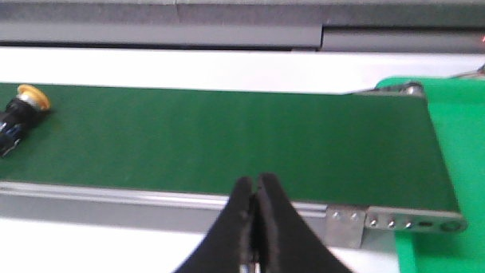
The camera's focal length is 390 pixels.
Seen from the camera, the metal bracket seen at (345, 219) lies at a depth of 34.4 centimeters.
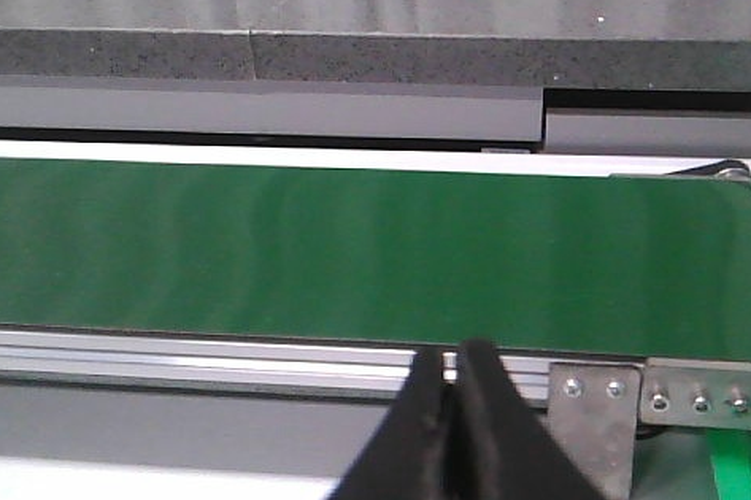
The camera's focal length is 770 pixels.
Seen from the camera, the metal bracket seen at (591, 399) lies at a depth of 29.2 centimeters.
